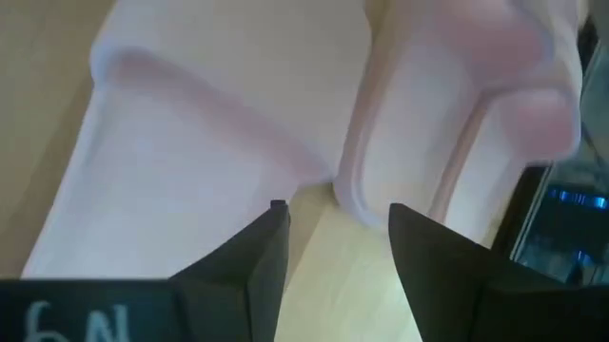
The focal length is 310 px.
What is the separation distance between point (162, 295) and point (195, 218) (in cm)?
12.0

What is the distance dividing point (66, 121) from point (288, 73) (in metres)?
0.097

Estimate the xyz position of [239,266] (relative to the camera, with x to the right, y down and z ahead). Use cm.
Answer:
(-1.4, 2.0, 6.5)

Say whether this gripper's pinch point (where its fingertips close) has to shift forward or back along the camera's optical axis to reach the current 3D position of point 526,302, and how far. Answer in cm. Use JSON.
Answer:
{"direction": "back", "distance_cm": 5.8}

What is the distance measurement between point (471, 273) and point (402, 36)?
16.3cm

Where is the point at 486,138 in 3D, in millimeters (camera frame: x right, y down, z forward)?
(139, -25, 234)

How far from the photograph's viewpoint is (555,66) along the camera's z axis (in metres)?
0.222

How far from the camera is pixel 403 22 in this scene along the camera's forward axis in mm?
187

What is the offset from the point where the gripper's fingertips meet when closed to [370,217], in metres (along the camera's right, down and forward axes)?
(0.035, 0.013, 0.101)

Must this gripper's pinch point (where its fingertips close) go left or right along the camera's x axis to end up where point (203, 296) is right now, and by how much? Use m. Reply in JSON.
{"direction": "left", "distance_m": 0.028}

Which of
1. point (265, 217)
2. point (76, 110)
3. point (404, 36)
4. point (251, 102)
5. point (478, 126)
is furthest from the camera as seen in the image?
point (478, 126)

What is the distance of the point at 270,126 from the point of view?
0.158m

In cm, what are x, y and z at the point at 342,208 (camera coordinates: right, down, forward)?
(2.5, 2.5, 20.3)

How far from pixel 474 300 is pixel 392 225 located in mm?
42

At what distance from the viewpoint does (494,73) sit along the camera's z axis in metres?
0.223

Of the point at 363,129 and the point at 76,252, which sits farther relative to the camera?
the point at 363,129

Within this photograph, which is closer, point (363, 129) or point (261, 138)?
point (261, 138)

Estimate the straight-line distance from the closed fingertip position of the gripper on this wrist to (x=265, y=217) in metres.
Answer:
0.029

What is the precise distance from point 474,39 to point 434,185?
104 mm

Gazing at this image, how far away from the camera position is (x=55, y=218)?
123 millimetres

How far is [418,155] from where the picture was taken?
21.5cm

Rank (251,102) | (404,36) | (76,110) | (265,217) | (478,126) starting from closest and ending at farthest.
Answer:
(265,217)
(76,110)
(251,102)
(404,36)
(478,126)

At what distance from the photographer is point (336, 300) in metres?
0.220

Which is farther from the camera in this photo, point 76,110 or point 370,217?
point 370,217

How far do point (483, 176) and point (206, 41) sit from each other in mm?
222

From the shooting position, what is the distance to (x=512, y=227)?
32.9 cm

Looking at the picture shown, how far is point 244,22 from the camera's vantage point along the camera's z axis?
0.141 metres
